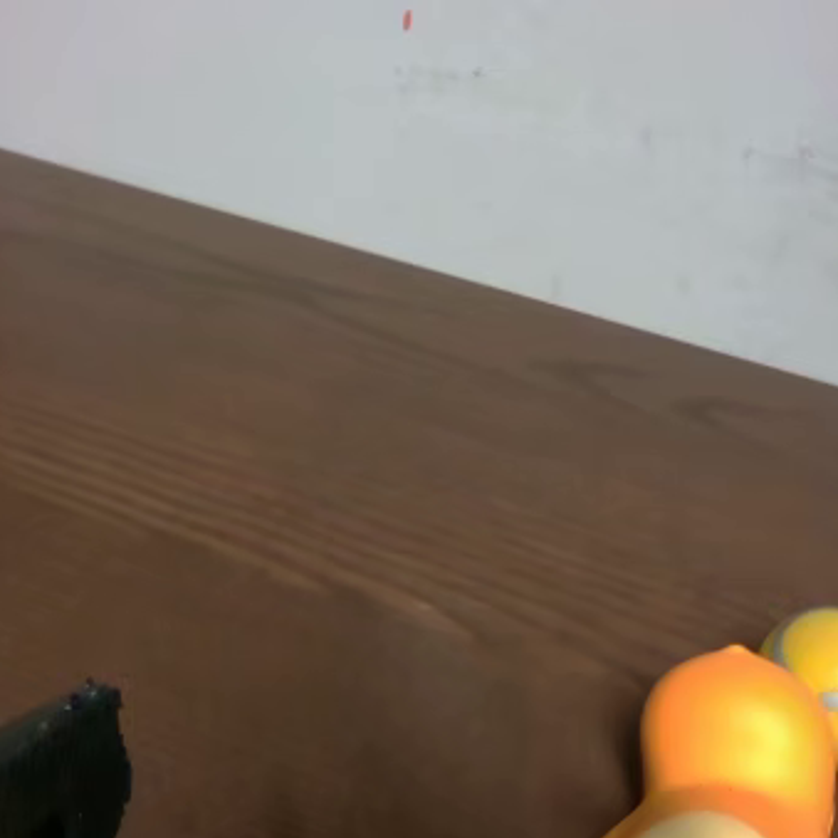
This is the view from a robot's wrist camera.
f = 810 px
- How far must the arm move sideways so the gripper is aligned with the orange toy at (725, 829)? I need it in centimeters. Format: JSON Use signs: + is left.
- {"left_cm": -5.8}
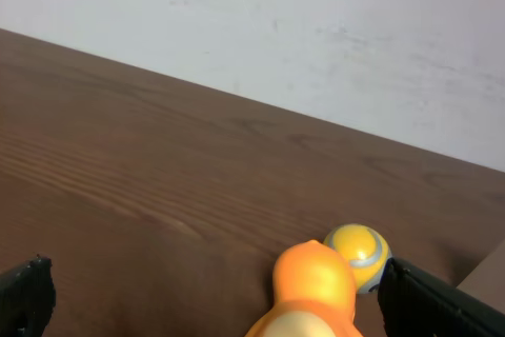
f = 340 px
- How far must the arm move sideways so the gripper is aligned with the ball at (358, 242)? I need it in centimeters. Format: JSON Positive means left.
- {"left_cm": -12.1}
